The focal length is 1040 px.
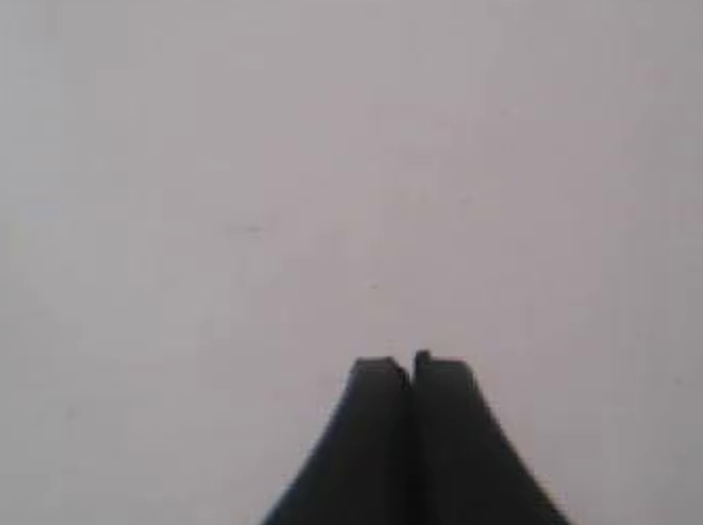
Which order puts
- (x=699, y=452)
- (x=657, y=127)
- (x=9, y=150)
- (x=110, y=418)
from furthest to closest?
(x=9, y=150)
(x=657, y=127)
(x=110, y=418)
(x=699, y=452)

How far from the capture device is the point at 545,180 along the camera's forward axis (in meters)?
0.324

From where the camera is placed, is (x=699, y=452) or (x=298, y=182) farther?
(x=298, y=182)

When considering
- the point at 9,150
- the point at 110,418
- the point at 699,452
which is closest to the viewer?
the point at 699,452

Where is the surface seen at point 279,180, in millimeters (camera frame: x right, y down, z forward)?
(-24, -27, 341)

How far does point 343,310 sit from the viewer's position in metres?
0.299

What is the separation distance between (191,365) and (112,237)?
0.062 meters

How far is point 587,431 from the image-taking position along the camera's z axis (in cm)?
26.1

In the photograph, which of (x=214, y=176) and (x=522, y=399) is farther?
(x=214, y=176)

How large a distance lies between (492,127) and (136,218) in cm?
12.1

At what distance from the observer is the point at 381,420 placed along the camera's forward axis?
10.2 centimetres

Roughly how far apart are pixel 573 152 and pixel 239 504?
0.501 feet

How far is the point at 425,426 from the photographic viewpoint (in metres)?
0.100

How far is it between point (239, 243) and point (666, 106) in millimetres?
148

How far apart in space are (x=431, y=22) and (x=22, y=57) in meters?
0.163

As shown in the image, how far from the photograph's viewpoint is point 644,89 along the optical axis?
34.8 cm

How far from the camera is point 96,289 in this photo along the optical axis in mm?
318

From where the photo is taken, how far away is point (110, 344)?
0.303 metres

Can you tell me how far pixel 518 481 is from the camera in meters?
0.092

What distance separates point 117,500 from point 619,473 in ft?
0.403

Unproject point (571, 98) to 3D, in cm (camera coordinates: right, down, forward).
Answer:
(7.5, -5.6, 34.9)

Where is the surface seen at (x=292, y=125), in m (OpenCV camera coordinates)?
(-0.021, -0.048, 0.360)
